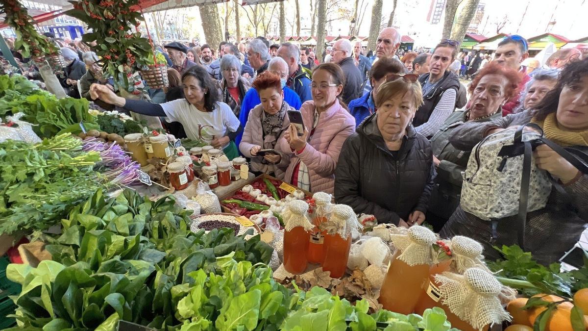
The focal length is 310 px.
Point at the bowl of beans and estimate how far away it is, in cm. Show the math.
Location: (221, 223)
Opposite edges: (192, 220), (258, 227)
Span in the image = sqrt((258 - 192)**2 + (227 - 220)**2) = 66 px
True span ~ 24.3 cm
Depth = focal length * true span / span in the image = 310 * 24.3 / 66 = 114.1 cm
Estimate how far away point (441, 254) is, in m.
0.68
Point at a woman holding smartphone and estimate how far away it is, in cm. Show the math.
Location: (318, 132)
Opposite edges: (305, 189), (334, 64)
Span in the image = sqrt((334 - 305)**2 + (189 - 64)**2) = 128 px
True span ~ 66.2 cm
Depth = focal length * true span / span in the image = 310 * 66.2 / 128 = 160.3 cm
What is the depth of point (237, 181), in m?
1.60
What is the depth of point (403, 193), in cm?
132.1
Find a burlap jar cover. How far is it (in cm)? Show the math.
Location: (475, 296)
Opposite edges: (435, 279), (509, 315)
Span in the image = sqrt((509 - 435)**2 + (315 - 279)**2) = 82 px
True span ~ 16.5 cm
Depth = focal length * true span / span in the image = 310 * 16.5 / 82 = 62.4 cm
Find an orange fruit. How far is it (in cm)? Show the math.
Location: (556, 314)
Opposite edges: (531, 308), (571, 321)
Span in the image = sqrt((571 - 531)**2 + (321 - 308)**2) = 42 px
True span ~ 8.4 cm
Depth = focal length * true span / span in the image = 310 * 8.4 / 42 = 62.0 cm
